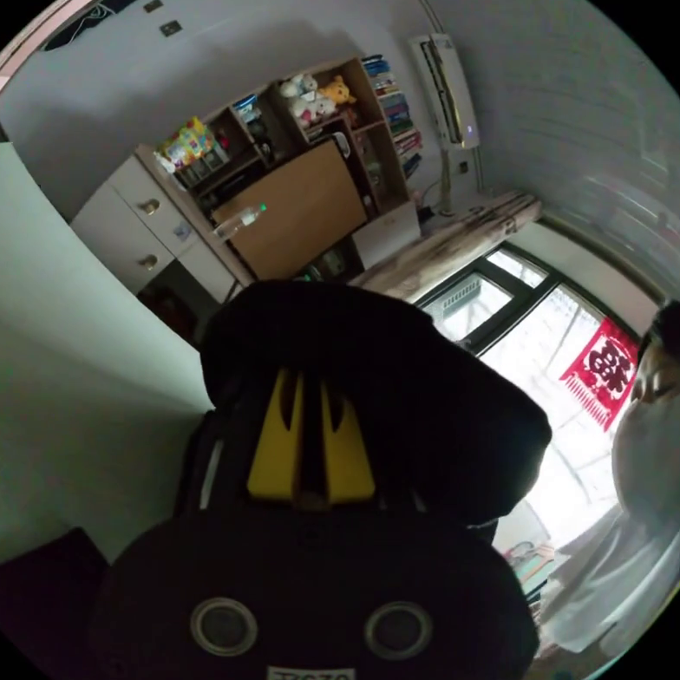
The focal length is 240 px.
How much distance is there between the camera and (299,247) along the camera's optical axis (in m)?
1.236

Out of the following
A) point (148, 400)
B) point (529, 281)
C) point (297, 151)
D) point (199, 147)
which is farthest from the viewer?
point (529, 281)

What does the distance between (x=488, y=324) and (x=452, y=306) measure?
40.1 centimetres

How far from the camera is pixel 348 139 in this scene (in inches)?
41.34

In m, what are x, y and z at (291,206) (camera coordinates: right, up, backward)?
(-0.231, 0.664, -1.088)

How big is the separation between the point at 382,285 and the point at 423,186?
1.013 m

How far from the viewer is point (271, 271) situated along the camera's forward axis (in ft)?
4.014

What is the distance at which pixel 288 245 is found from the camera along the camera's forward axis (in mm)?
1194

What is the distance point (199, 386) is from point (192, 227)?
754mm

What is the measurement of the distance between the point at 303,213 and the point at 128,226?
0.813 meters

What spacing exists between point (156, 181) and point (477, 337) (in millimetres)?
1793

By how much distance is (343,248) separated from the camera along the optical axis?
61.62 inches

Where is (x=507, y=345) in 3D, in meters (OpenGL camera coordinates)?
(1.102, -0.032, -1.381)

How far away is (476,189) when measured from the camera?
1785 millimetres

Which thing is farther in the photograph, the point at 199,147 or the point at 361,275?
the point at 361,275

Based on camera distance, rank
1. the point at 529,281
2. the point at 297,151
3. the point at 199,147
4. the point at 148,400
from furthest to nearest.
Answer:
the point at 529,281, the point at 297,151, the point at 199,147, the point at 148,400

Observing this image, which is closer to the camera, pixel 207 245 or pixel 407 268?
pixel 207 245

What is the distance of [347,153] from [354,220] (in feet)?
1.280

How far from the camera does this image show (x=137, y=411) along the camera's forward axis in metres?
0.163

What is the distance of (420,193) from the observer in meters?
1.590

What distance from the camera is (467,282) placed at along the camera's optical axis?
70.53 inches

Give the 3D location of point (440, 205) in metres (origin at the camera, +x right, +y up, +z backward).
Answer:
(0.847, 1.110, -1.757)

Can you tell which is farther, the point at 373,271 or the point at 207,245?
the point at 373,271
